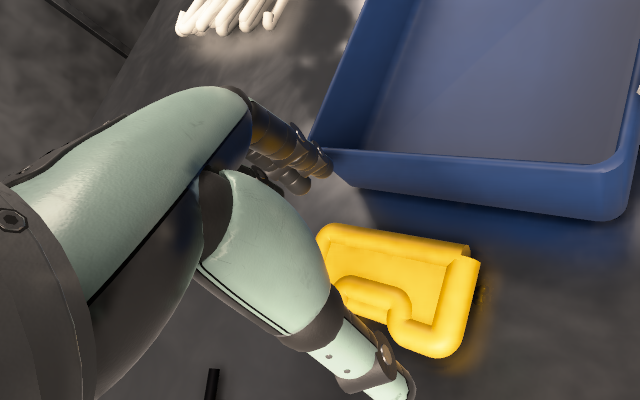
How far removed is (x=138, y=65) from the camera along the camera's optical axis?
64.2cm

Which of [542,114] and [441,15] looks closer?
[542,114]

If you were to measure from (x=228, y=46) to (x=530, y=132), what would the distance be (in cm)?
38.3

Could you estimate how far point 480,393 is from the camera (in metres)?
0.185

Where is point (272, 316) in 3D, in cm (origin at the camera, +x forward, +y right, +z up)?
(10.1, -1.2, -3.0)

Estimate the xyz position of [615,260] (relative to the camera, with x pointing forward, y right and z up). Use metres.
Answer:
(0.176, 0.133, -0.027)

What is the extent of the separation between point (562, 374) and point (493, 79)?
0.551 ft

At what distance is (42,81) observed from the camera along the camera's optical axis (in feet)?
2.883

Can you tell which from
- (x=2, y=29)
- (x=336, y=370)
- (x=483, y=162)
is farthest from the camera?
(x=2, y=29)

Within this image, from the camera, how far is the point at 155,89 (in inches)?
22.04

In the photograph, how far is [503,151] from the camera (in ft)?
0.727

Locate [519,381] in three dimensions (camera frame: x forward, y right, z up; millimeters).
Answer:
(178, 90, -82)

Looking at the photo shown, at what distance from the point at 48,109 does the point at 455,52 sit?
952mm

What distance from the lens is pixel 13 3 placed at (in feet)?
2.701

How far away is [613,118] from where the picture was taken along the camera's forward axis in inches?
7.72

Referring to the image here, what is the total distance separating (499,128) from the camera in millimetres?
229

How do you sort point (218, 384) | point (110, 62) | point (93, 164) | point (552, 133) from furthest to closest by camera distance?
1. point (110, 62)
2. point (218, 384)
3. point (552, 133)
4. point (93, 164)

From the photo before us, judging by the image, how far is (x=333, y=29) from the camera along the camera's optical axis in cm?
37.2

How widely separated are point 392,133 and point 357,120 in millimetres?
26

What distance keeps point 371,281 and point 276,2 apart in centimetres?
35.5

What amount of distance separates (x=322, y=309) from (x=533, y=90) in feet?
0.635

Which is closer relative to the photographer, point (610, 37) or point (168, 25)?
point (610, 37)

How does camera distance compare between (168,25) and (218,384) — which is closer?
(218,384)
